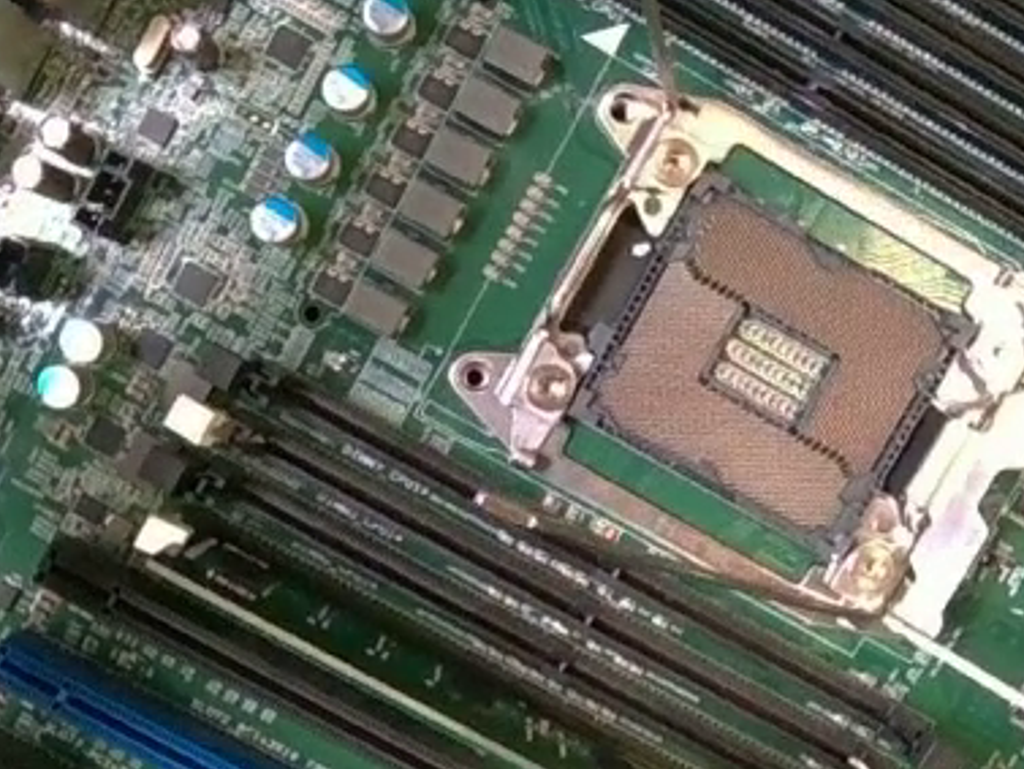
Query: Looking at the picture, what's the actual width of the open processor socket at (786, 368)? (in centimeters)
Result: I'd put it at 8.6 cm.
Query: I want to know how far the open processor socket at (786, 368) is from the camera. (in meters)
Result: Maybe 0.203 m.
